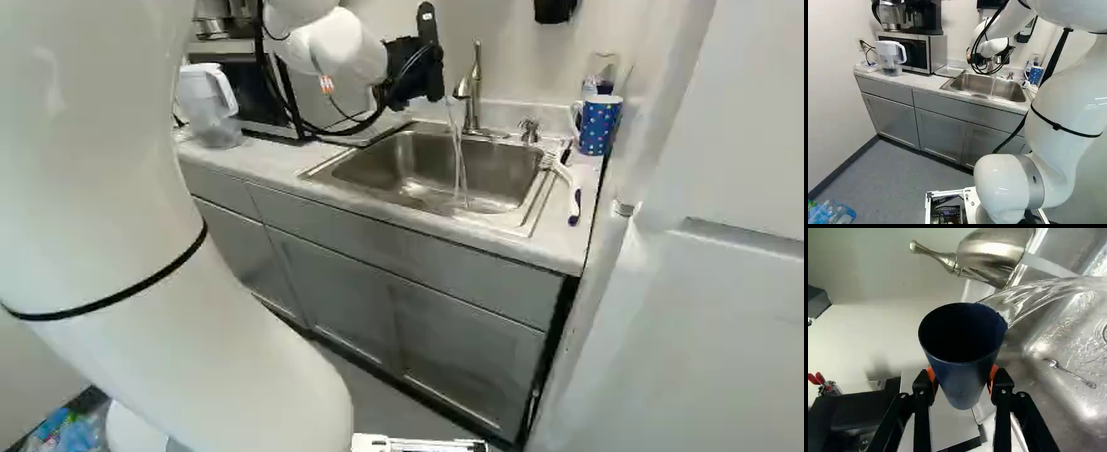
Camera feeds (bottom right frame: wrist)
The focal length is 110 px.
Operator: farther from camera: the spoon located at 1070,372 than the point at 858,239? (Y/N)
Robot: Y.
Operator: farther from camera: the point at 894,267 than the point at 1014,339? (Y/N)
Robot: N.
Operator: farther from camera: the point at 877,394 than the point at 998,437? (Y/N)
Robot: Y.
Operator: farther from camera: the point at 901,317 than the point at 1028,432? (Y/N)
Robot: Y.
